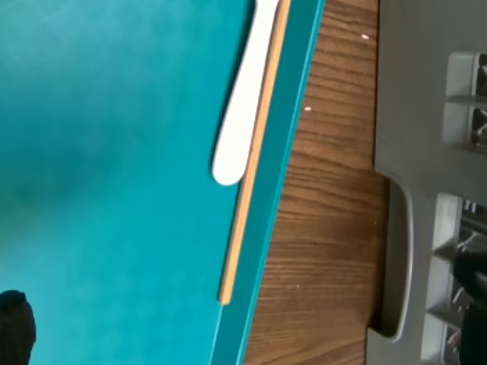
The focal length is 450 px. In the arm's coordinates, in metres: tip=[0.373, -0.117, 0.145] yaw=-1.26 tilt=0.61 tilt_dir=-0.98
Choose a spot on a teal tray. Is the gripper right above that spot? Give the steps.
Teal tray: at (22, 29)
Going straight down, the gripper lands at: (71, 148)
Error right in the image ≈ -0.015 m
Error up in the image ≈ 0.055 m
Image right, in the arm's axes = (cos(yaw), sin(yaw)) = (cos(-1.26), sin(-1.26)) = (0.306, -0.952)
Image up, in the arm's axes = (-sin(yaw), cos(yaw)) = (0.952, 0.306)
Move = error right × image right + error up × image up = -0.015 × (0.306, -0.952) + 0.055 × (0.952, 0.306) = (0.048, 0.031) m
Target = tip + move = (0.373, -0.117) + (0.048, 0.031) = (0.421, -0.086) m
Length of the move = √(0.048² + 0.031²) = 0.057 m
Lined up (within 0.02 m)? 0.057 ≥ 0.02, so no
